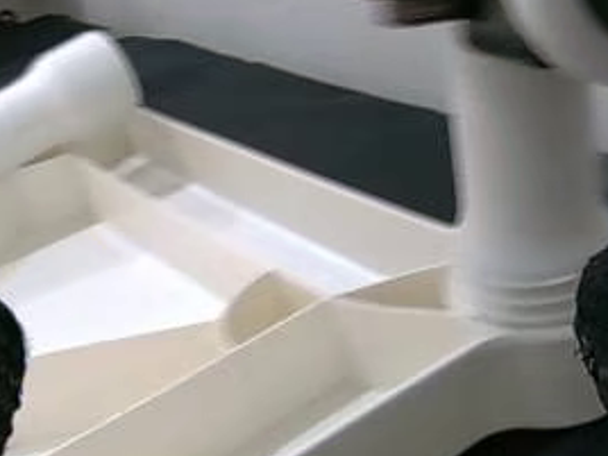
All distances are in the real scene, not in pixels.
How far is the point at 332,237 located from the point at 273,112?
165 mm

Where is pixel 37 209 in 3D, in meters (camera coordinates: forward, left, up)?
(0.440, 0.129, 0.009)

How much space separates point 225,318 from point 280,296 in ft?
0.066

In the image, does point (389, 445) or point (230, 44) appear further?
point (230, 44)

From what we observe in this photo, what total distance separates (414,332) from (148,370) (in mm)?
86

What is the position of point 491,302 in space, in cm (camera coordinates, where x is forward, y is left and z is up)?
(26.7, -5.2, -2.1)

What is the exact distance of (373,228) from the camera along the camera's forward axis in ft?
1.142

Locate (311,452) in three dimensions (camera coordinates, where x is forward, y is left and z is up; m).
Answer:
(0.229, -0.002, -0.055)

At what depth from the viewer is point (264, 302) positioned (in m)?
0.309

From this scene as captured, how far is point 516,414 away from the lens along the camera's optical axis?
0.264m

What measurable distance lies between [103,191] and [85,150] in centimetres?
3.7

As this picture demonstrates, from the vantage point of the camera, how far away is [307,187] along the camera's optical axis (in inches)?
14.92

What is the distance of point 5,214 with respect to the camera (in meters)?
0.432

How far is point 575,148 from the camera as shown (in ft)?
0.846

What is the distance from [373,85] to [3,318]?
17.87 inches

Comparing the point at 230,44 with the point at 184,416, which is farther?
the point at 230,44

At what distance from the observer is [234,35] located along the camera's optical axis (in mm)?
652

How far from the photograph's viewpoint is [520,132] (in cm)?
25.2

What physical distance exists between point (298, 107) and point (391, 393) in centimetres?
29.6

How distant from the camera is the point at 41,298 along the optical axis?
15.35 inches
